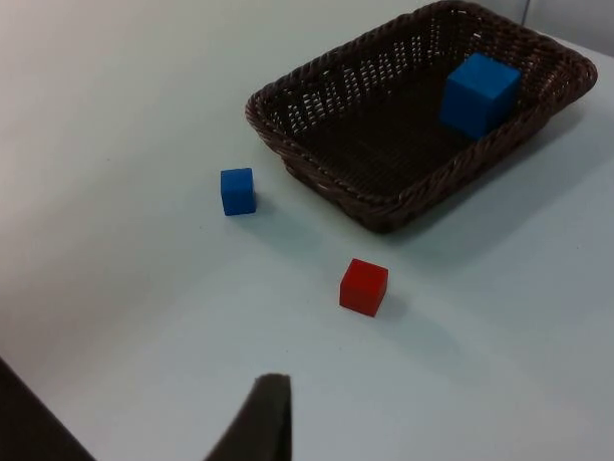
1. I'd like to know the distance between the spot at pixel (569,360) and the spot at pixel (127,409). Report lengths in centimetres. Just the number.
31.5
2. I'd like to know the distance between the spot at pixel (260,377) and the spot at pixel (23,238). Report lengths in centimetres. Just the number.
25.6
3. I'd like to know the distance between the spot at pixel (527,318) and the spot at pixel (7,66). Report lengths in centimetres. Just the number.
62.8
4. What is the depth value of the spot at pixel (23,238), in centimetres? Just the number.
53.4
